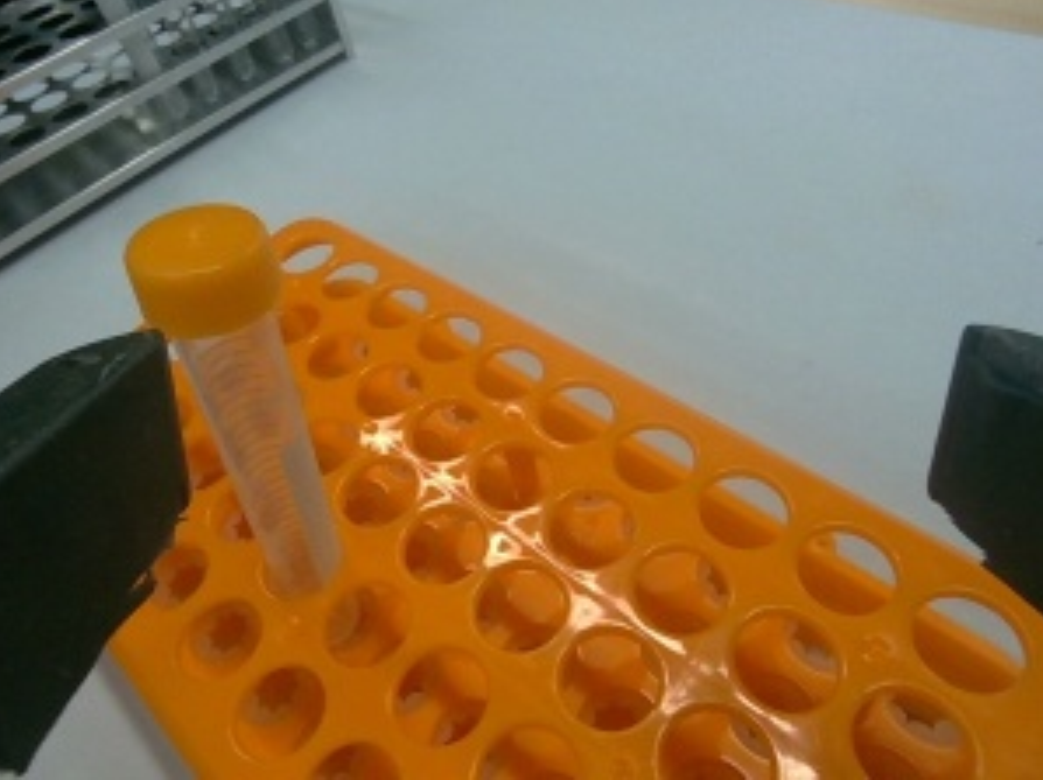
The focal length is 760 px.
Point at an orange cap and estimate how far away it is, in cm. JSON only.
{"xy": [201, 260], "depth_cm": 10.7}
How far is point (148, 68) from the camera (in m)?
0.377
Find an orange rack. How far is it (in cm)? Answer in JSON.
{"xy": [624, 606], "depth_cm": 14.8}
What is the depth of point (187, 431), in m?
0.199
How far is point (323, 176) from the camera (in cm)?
36.6
